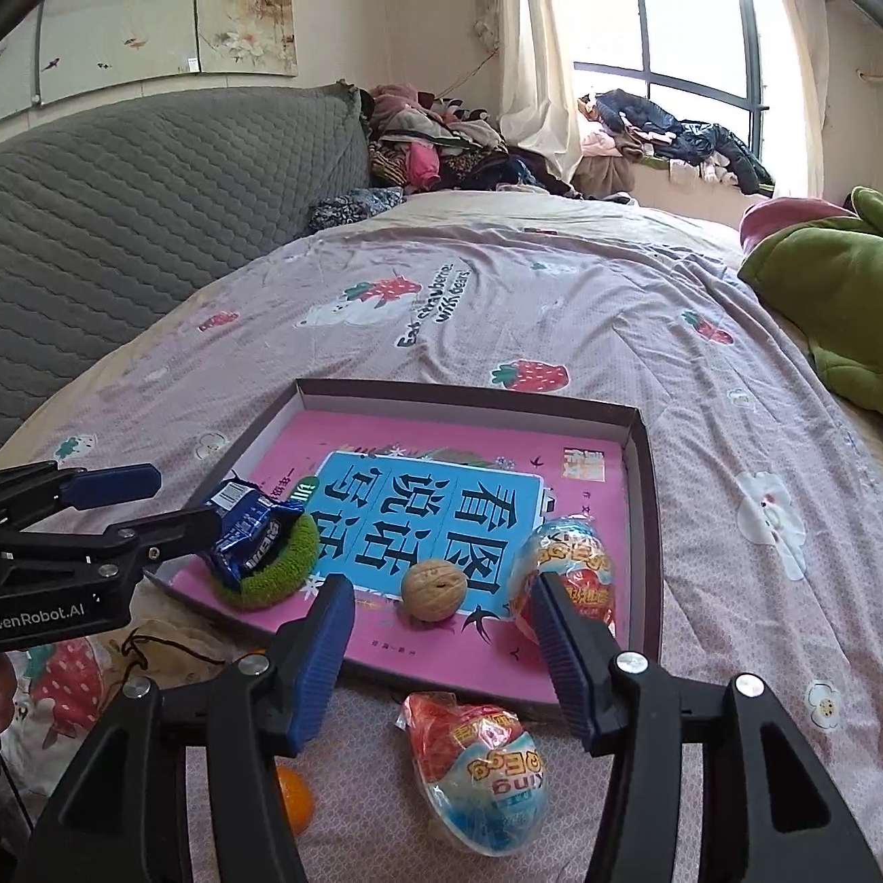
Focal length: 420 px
> Set the gripper width for the walnut at (435, 589): how wide is it?
roughly 0.033m
> Which is closer: the orange at (293, 799), the walnut at (435, 589)?
The orange is nearer the lens.
> Quick one: depth of the packet at (248, 526)?
I'd say 0.223m.
